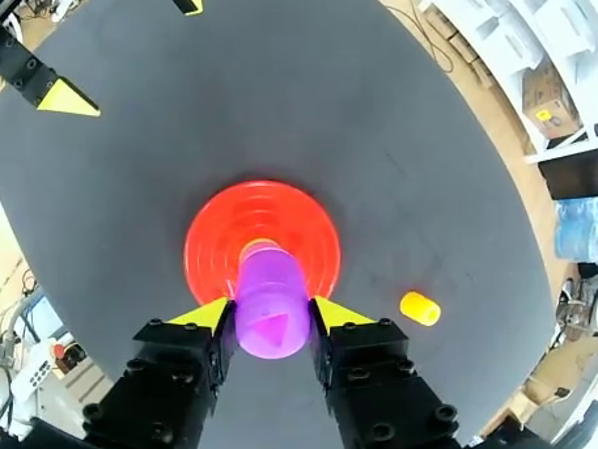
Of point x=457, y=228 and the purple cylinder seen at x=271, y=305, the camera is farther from point x=457, y=228.
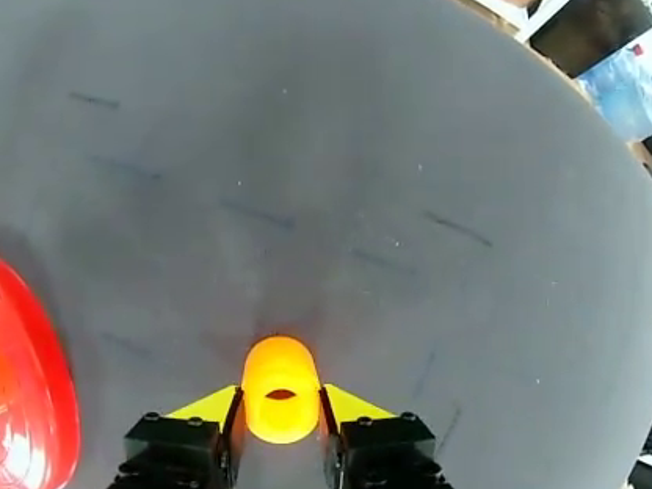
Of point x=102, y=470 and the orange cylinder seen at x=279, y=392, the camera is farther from point x=102, y=470.
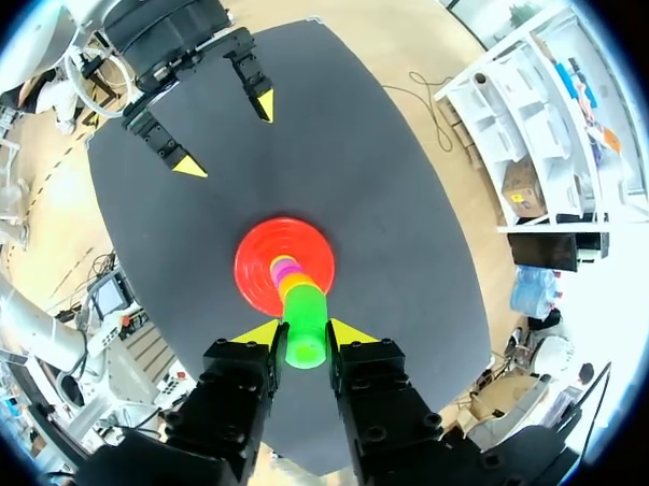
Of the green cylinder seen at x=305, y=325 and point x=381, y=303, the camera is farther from point x=381, y=303.
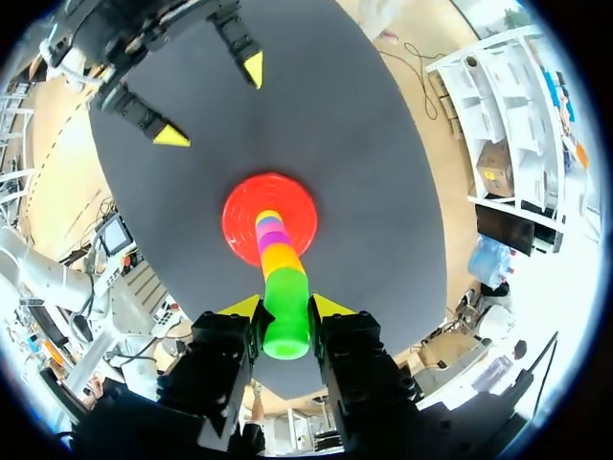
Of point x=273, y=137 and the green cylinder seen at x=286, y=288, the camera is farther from point x=273, y=137.
